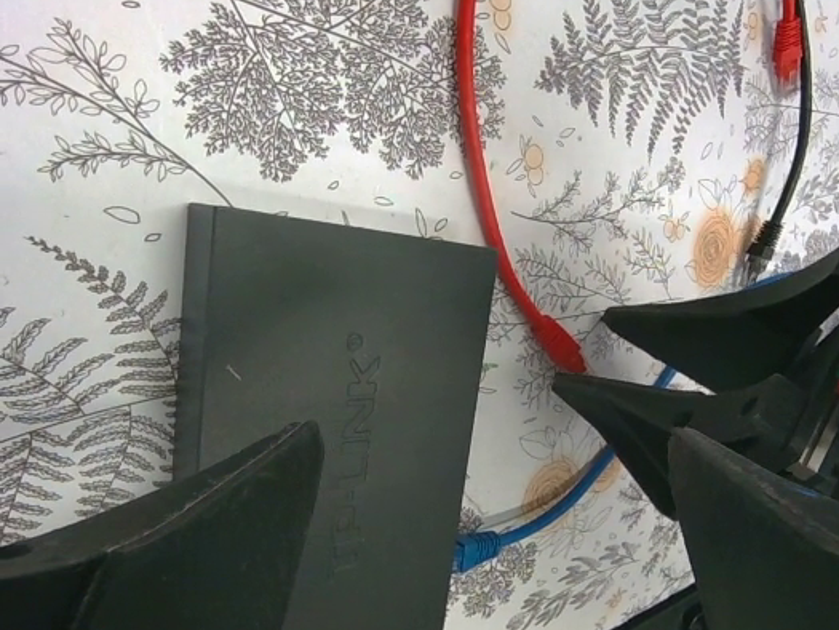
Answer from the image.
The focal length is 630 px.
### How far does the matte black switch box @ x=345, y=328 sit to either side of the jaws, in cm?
4.6 centimeters left

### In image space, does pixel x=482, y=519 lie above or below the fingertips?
below

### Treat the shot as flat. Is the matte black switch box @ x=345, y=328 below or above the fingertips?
above

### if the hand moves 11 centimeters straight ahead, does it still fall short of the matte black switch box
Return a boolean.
false

